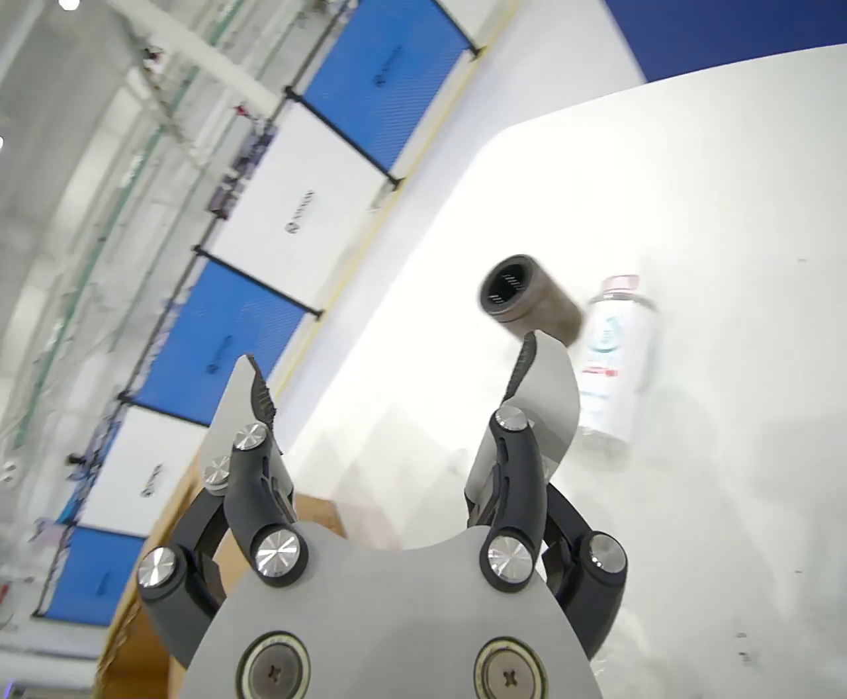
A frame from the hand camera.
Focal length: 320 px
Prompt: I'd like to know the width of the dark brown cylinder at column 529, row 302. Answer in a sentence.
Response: It measures about 48 millimeters.

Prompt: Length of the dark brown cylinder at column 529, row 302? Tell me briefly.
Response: Approximately 86 millimeters.

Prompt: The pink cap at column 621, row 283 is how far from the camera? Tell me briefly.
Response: 197 millimeters or so.

